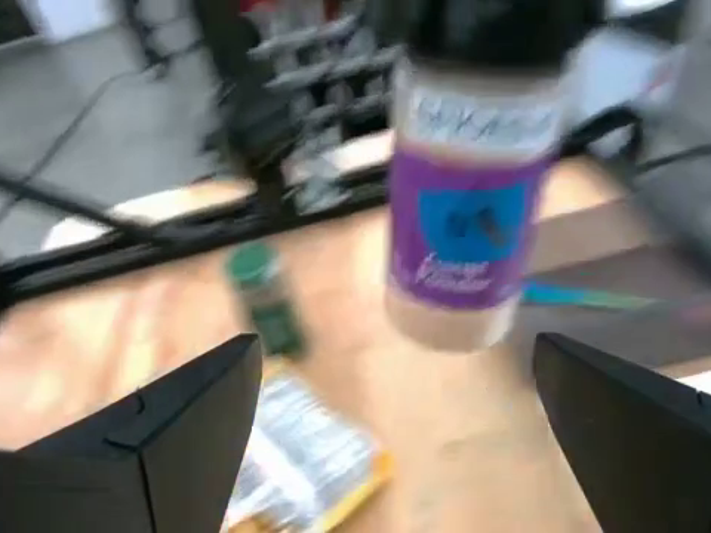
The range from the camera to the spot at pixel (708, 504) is 0.061 metres.
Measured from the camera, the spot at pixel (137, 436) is 0.061 metres away.
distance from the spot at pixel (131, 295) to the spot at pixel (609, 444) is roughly 0.561 metres
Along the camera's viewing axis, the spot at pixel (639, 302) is 0.391 metres out.
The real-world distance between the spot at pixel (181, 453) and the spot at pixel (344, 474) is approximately 0.253 metres.
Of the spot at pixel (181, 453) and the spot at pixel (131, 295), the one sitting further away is the spot at pixel (131, 295).
